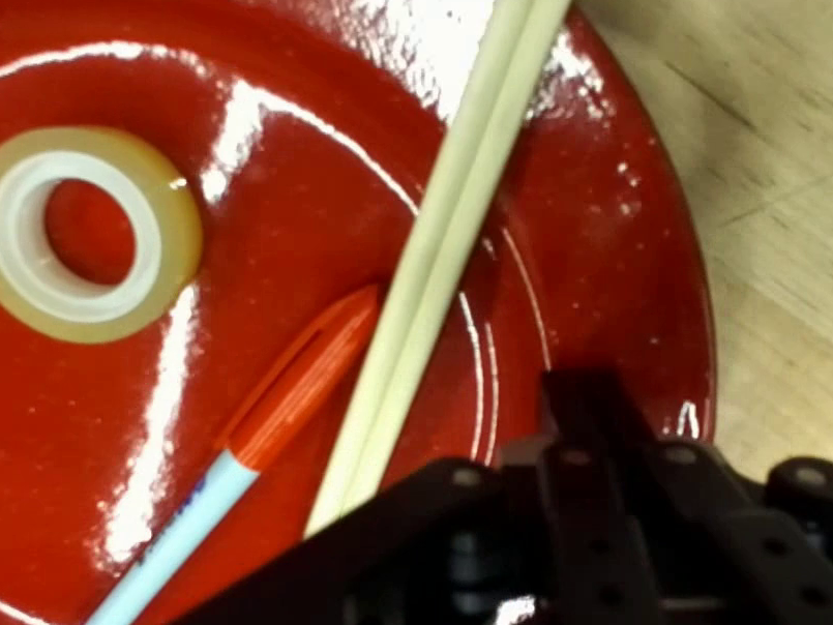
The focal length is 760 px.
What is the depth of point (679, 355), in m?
0.164
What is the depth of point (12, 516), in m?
0.201
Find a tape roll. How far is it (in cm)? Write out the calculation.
Position in the image: (82, 311)
Edges: (83, 127), (83, 343)
Size in pixels = 343 - 127 = 216 px
True size ≈ 4.9 cm
Depth = focal length * true size / size in pixels = 760 * 4.9 / 216 = 17.2 cm
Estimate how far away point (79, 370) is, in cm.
18.7
